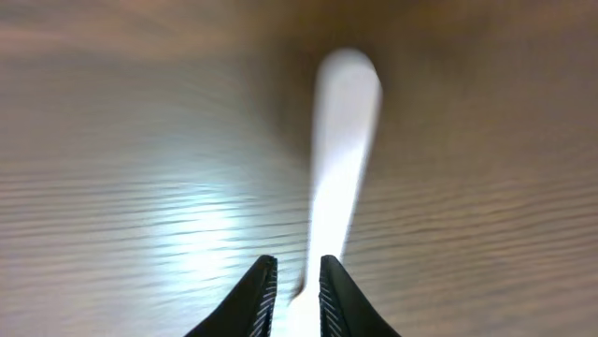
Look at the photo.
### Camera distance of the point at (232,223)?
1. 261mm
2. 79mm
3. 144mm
3

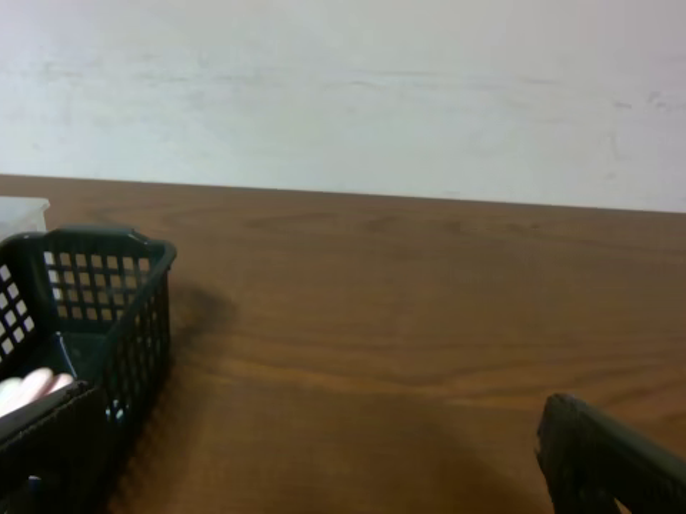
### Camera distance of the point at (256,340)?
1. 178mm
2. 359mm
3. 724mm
2

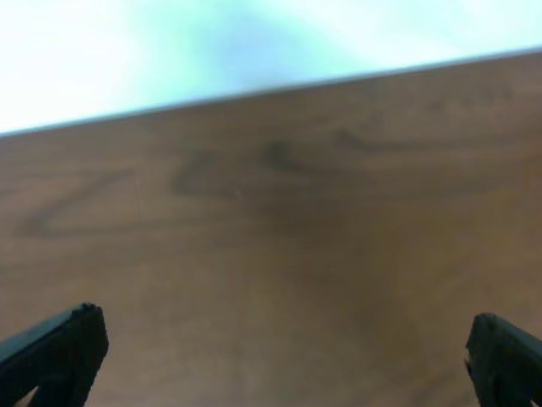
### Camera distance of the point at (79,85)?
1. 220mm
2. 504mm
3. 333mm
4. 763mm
3

